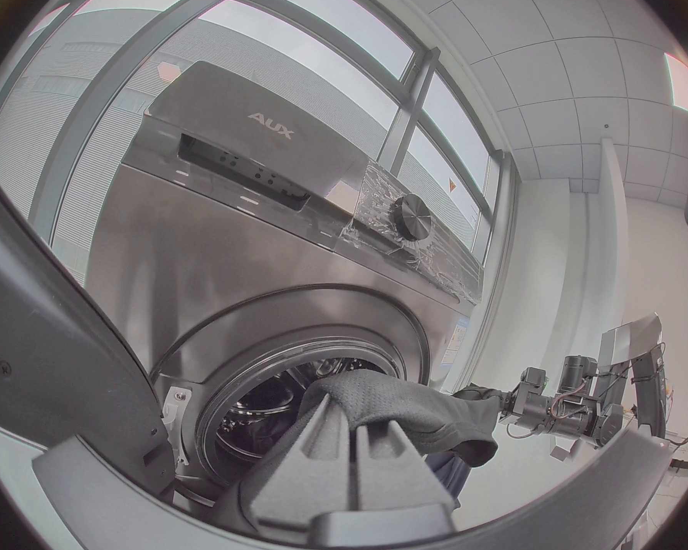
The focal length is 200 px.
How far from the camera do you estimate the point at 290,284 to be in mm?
184

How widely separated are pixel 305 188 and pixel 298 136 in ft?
0.17

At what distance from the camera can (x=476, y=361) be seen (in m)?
1.85

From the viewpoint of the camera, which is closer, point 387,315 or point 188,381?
point 188,381

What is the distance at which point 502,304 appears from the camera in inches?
74.12

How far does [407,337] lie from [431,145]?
1.61m

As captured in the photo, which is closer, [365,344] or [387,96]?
[365,344]

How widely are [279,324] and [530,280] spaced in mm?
2611

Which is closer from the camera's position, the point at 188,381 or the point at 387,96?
the point at 188,381

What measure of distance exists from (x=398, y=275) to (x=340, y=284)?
0.08m

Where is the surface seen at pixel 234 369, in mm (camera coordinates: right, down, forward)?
(-110, 94, 173)

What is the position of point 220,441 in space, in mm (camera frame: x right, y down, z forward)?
(-201, 268, 231)

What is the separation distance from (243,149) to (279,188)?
44 millimetres

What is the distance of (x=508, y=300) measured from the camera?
72.58 inches

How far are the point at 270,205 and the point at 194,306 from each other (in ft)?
0.35

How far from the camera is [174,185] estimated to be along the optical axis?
119mm

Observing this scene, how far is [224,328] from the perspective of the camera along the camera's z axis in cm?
16.5

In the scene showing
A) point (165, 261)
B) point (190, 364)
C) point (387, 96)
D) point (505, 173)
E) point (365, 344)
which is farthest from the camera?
point (505, 173)

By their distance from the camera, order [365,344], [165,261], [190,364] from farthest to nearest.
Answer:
[365,344] → [190,364] → [165,261]

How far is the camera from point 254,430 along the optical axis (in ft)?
1.12

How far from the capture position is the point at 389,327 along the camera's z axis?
0.904ft

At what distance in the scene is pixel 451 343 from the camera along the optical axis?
0.36 metres

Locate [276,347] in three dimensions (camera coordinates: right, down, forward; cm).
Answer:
(-7.0, 7.4, 19.4)
